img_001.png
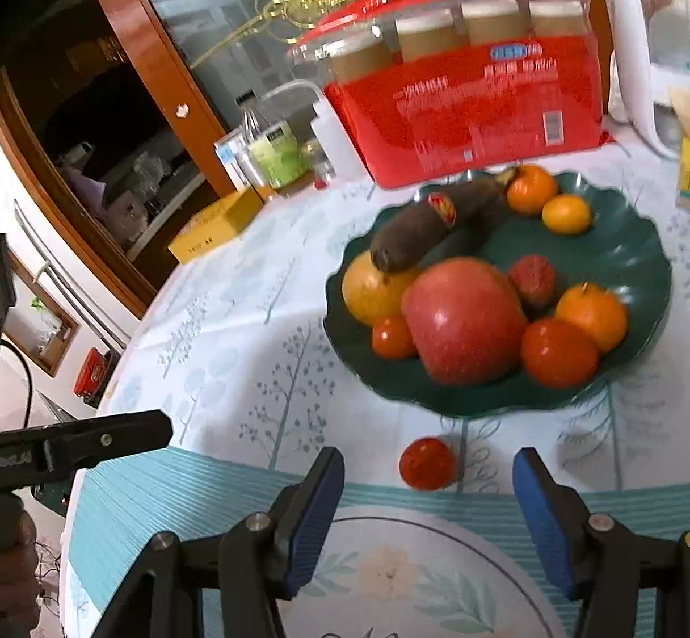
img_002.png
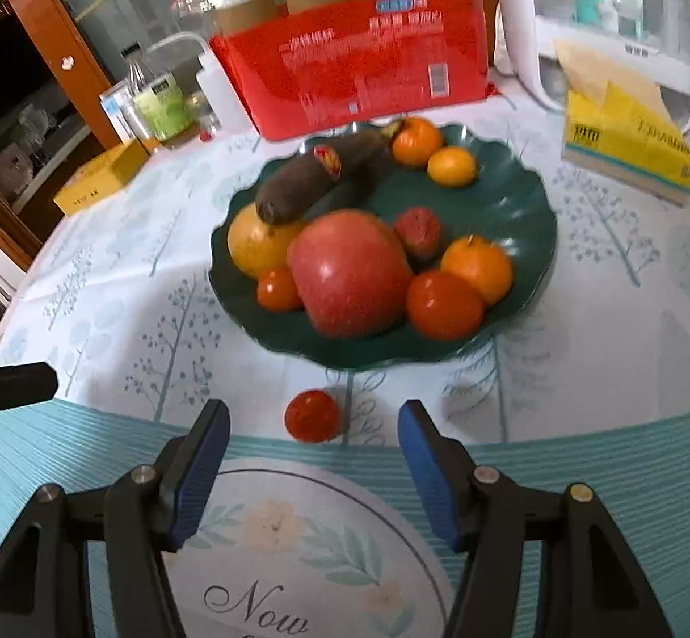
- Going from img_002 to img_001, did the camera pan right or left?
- Left.
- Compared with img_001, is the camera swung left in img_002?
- No.
